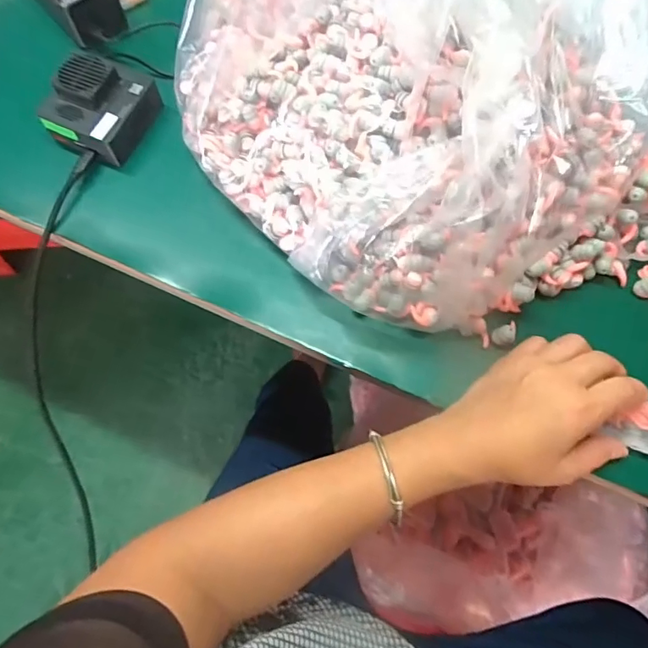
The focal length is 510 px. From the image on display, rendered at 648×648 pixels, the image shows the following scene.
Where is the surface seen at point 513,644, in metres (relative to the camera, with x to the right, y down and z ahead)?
(0.193, 0.326, 0.530)

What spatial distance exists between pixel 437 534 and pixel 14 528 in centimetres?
83.3

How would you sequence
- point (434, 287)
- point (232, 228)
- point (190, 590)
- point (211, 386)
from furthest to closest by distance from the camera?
1. point (211, 386)
2. point (232, 228)
3. point (434, 287)
4. point (190, 590)

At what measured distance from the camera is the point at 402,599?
22.00 inches

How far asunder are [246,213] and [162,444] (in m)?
0.782

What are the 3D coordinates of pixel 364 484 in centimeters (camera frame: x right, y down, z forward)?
(2.5, 10.0, 31.9)

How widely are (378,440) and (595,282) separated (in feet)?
0.719

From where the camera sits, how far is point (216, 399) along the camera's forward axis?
3.500ft

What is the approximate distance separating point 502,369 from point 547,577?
59.8cm

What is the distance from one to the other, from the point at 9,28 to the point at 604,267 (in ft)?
1.948

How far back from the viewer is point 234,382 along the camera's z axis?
1073 mm

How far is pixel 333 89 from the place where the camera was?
15.07 inches

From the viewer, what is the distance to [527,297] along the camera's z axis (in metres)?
0.373

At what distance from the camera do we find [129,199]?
1.354 ft

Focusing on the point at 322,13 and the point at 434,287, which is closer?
the point at 434,287

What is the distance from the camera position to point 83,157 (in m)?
0.412

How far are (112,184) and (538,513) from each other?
76.8 centimetres

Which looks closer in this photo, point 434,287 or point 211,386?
point 434,287

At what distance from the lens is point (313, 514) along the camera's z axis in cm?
30.8

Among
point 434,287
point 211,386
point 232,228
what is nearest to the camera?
point 434,287

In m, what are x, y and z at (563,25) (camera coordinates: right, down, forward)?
(0.135, -0.168, 0.281)

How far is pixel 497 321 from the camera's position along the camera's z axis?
394 millimetres
